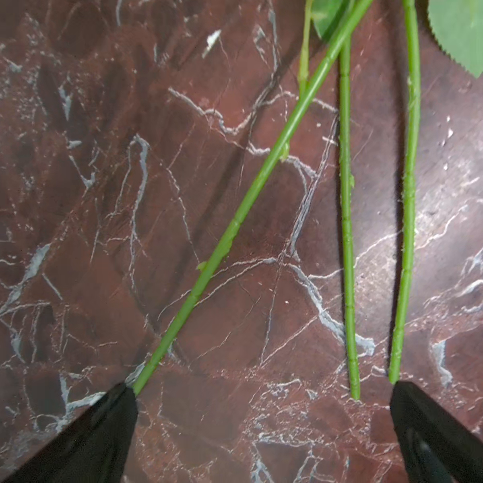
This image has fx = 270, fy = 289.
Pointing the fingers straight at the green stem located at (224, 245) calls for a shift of 2.4 cm to the left and 0.9 cm up.
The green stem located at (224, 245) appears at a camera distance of 16.9 cm.
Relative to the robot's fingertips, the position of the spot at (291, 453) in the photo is lower.
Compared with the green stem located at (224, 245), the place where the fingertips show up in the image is lower.
